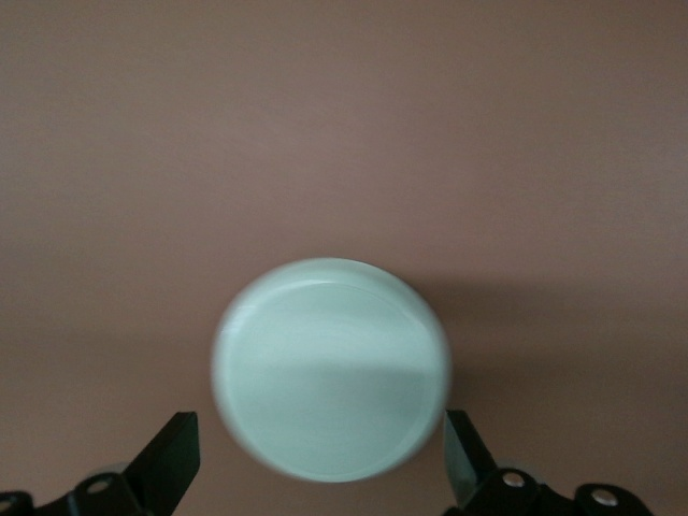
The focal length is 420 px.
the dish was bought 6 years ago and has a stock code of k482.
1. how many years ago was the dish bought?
6 years ago
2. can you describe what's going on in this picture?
a pale mint green, round, plate-like object sits on a plain brownish surface. two black gripper fingers reach in from the bottom corners, one on either side of it. the image is a bit blurry and there's a soft shadow to the right.
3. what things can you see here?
a pale green round plate, a brown surface, two black gripper fingers
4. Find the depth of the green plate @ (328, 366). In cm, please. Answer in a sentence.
The distance between the lens and the green plate @ (328, 366) is 31.1 cm.
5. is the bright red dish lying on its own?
the dish is actually pale mint green, not red, and nothing else is lying beside it.
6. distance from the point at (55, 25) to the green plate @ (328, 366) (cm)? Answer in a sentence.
The direct distance between the point at (55, 25) and the green plate @ (328, 366) works out to 33.0 cm.
